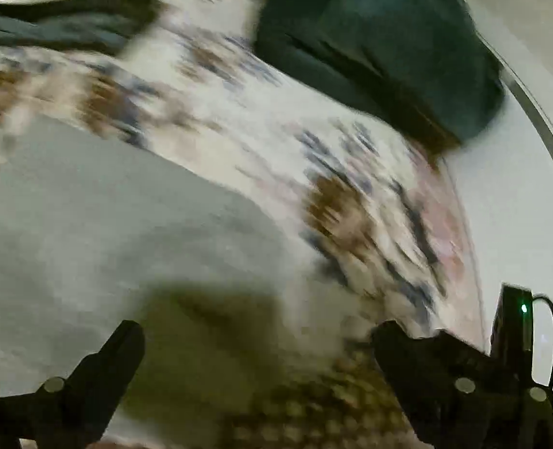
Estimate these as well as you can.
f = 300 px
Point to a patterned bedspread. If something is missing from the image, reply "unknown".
(206, 69)
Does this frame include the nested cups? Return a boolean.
False
